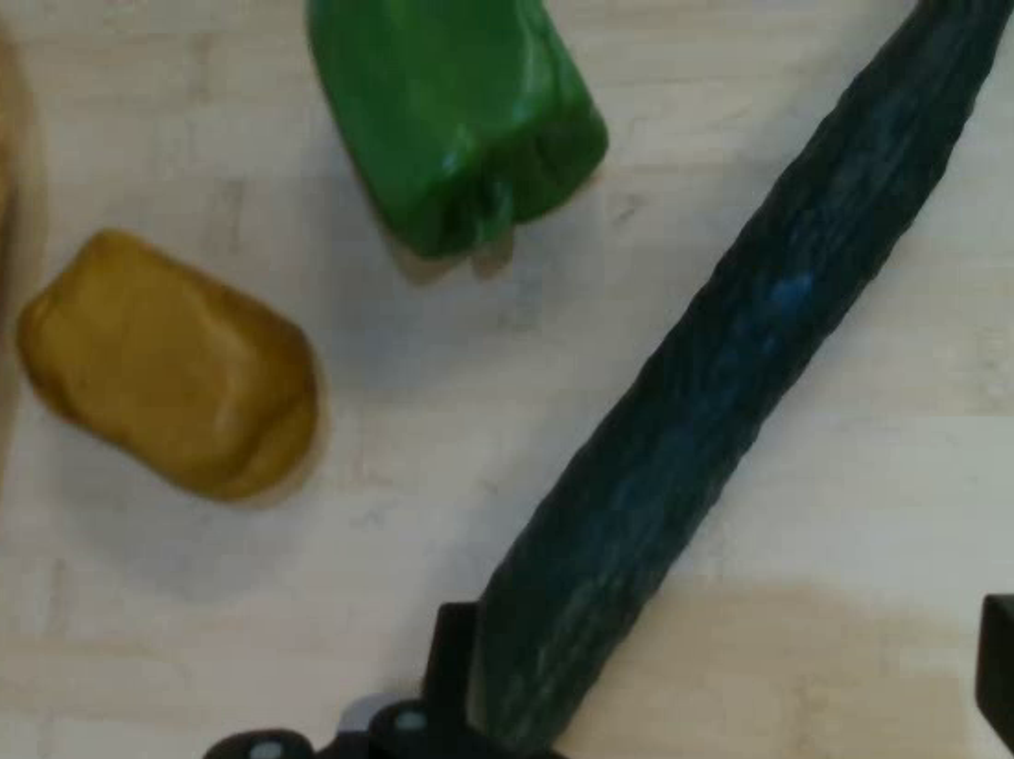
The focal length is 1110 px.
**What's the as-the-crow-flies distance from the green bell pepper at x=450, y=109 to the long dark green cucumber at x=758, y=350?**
99 millimeters.

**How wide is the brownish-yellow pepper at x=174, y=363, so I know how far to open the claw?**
55 millimeters.

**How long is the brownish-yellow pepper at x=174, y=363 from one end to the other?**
88 millimeters.

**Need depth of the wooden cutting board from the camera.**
314 millimeters.

